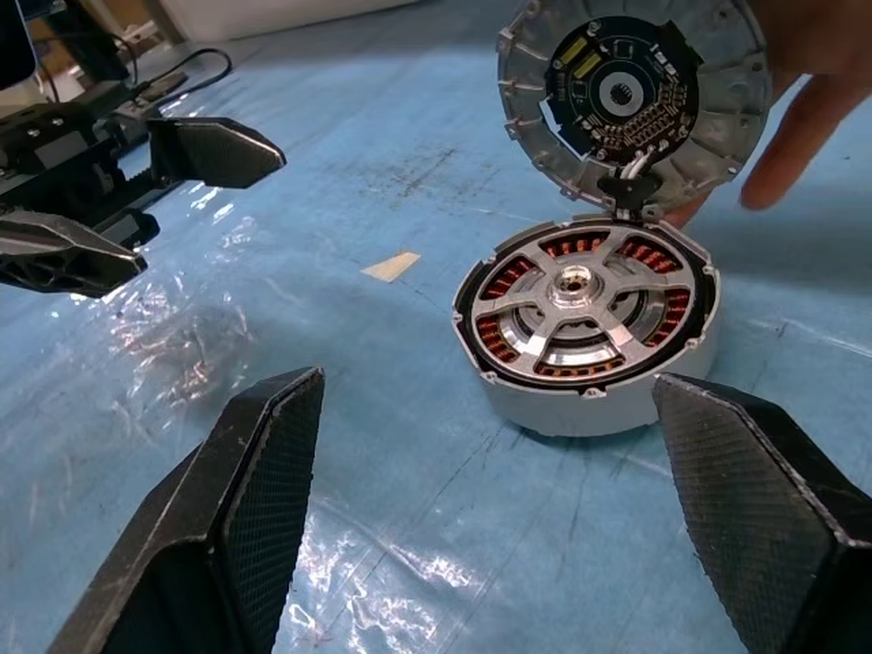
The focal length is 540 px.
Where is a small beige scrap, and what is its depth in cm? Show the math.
Pixel: (386, 271)
Edge pixels: (373, 277), (420, 256)
Size in pixels = sqrt((420 - 373)^2 + (277 - 256)^2) = 51 px
Real size: about 2.9 cm
Depth = focal length * real size / size in pixels = 540 * 2.9 / 51 = 30.7 cm
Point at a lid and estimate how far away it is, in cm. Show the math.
Pixel: (636, 101)
Edge pixels: (506, 110), (767, 110)
Size in pixels = 767 - 506 = 261 px
Real size: about 8.2 cm
Depth = focal length * real size / size in pixels = 540 * 8.2 / 261 = 17.0 cm
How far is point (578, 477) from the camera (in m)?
0.173
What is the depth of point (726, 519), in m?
0.079
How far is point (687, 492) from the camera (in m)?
0.092
